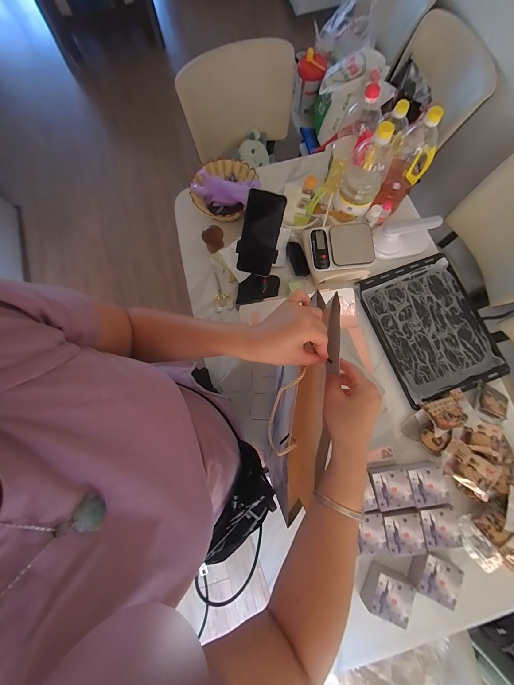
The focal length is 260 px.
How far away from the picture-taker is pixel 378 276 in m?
0.777

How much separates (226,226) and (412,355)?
2.182 feet

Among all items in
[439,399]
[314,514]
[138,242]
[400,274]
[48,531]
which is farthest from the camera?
[138,242]

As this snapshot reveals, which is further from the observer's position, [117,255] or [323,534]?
[117,255]

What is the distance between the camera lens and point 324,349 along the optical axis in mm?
372

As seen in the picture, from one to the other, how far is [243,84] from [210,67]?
0.123 m

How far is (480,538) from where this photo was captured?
616mm

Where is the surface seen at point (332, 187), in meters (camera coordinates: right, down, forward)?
(0.238, -0.492, 0.839)

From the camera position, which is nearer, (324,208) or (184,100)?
(324,208)

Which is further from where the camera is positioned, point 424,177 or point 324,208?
point 424,177

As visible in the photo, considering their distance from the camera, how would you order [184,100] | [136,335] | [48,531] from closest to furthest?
[48,531] → [136,335] → [184,100]

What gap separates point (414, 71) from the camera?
0.909 m

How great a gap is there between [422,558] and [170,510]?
0.667 metres

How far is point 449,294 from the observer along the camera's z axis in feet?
2.550

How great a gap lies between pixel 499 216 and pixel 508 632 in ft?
4.620

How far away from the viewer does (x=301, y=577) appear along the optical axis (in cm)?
29.7

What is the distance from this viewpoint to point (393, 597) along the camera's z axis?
58.2 cm

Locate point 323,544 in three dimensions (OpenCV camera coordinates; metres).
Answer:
(0.075, 0.228, 0.299)

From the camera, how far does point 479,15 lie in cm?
123.2

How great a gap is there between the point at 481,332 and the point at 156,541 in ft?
3.013

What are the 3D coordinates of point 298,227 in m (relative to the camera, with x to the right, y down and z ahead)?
(0.124, -0.341, 0.786)

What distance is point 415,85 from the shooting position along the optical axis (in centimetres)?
92.6

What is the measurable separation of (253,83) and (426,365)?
1.115m
